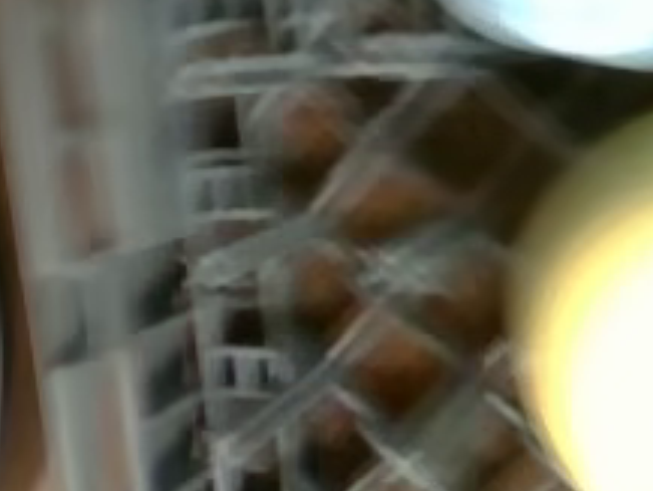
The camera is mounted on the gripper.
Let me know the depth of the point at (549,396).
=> About 25.3 cm
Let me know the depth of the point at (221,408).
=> About 37.8 cm
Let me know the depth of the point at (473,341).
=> About 34.8 cm
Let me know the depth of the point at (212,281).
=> About 37.2 cm
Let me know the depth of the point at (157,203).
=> About 34.4 cm
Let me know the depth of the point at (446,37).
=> About 32.2 cm
